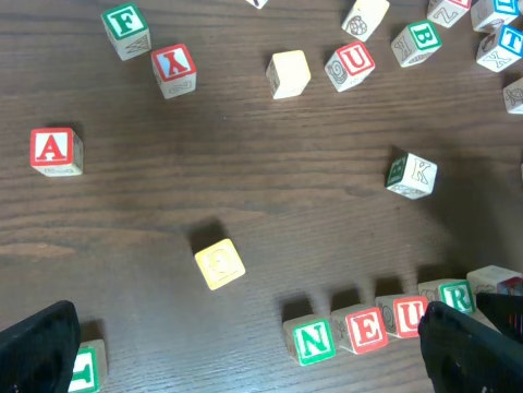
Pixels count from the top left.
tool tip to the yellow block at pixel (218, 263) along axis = 15 cm
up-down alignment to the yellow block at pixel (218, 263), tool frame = 9 cm down
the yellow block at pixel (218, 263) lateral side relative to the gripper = left
